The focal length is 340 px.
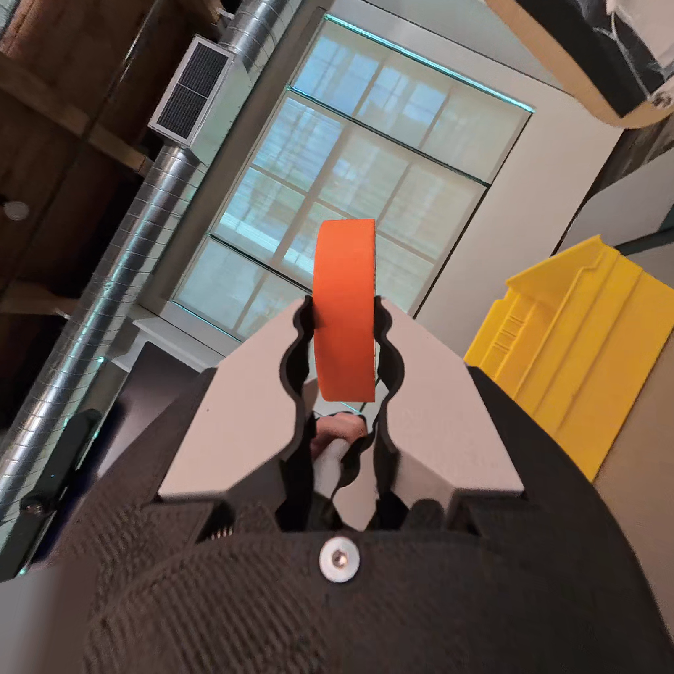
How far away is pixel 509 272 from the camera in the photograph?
276.1 cm

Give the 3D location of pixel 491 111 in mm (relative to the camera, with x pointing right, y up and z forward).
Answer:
(1332, 1956, 2804)

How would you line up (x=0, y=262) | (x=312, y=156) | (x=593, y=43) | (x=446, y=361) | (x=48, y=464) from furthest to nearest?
(x=312, y=156) > (x=0, y=262) > (x=48, y=464) > (x=593, y=43) > (x=446, y=361)

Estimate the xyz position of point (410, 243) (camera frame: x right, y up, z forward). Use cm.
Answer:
(65.3, 84.0, 292.9)

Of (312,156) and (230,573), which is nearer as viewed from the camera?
(230,573)

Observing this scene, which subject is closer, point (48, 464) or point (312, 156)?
point (48, 464)

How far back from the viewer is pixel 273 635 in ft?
0.147

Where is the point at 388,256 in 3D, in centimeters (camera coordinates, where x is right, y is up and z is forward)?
(46.1, 72.7, 296.1)

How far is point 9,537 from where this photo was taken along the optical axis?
5.192 ft

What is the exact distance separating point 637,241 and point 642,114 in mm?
224

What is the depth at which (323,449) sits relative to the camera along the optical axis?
0.243 m

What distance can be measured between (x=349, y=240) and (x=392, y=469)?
93 millimetres

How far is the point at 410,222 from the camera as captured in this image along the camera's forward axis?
9.597ft

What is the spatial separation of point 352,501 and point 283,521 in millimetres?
51

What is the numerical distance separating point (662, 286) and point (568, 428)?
6.24 inches

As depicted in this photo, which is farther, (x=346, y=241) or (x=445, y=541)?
(x=346, y=241)

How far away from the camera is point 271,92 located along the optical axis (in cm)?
298.3

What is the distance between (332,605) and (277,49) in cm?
395.5

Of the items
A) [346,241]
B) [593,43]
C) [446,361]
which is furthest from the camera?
[593,43]

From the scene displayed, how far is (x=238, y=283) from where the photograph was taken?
10.356 feet

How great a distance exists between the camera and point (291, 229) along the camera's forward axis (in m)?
3.084

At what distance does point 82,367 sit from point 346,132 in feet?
9.458

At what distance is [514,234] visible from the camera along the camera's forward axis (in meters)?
2.750
